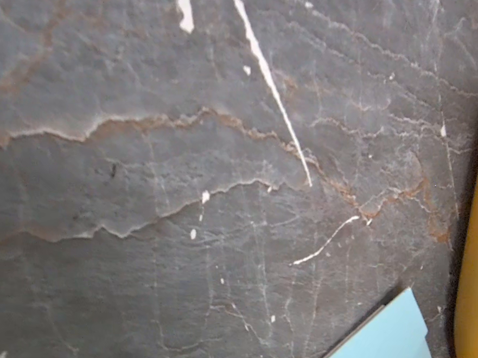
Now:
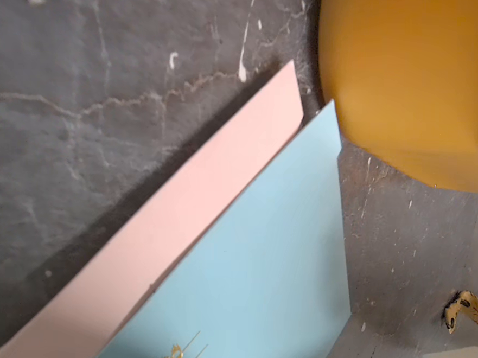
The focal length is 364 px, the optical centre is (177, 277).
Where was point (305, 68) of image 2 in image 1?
[442, 349]
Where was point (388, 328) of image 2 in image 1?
out of view
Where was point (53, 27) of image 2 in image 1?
out of view
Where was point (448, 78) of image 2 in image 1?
out of view
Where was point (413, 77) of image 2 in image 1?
out of view
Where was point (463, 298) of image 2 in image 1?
out of view
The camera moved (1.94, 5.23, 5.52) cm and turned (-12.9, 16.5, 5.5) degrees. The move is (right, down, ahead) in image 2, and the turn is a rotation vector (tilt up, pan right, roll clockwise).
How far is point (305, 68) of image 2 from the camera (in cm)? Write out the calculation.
In image 1: (442, 349)
Lens distortion: small, but non-square pixels can throw off triangulation
Estimated depth ~ 13.0 cm
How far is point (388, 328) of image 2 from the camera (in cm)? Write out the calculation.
In image 1: out of view, so can't triangulate
Estimated depth ~ 29.3 cm
